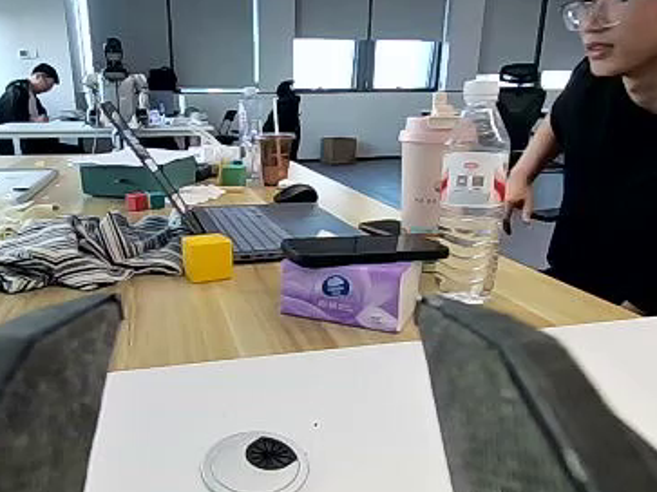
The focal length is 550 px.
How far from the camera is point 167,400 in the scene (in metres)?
0.357

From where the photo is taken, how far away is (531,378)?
68 millimetres

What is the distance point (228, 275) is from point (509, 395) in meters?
0.602

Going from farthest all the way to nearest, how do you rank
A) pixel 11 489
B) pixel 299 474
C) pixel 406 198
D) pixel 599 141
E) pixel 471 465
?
1. pixel 599 141
2. pixel 406 198
3. pixel 299 474
4. pixel 471 465
5. pixel 11 489

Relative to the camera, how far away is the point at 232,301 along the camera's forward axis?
23.06 inches

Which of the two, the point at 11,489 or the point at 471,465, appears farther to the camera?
the point at 471,465

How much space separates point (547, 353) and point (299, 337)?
0.449 m

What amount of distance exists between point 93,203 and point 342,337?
2.401 feet

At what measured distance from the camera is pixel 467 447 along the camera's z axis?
79 mm

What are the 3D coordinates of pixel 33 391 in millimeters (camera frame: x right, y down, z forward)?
(-37, 18, 64)

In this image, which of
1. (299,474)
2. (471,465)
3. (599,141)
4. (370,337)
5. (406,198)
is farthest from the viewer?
(599,141)

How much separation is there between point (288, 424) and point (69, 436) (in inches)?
11.20

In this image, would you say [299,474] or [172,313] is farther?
[172,313]

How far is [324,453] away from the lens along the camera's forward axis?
321 mm

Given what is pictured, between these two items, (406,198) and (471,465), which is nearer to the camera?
(471,465)

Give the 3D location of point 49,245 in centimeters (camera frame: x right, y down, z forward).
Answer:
(-33.0, -0.1, 61.1)

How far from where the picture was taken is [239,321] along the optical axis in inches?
21.25

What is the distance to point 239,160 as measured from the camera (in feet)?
4.216

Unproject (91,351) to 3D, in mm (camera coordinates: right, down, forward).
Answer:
(-37, 17, 82)

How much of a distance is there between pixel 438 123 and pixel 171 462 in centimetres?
49.0

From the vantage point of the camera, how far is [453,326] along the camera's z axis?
8.6cm

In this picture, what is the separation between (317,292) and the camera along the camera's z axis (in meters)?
0.543

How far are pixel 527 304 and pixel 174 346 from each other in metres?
0.373
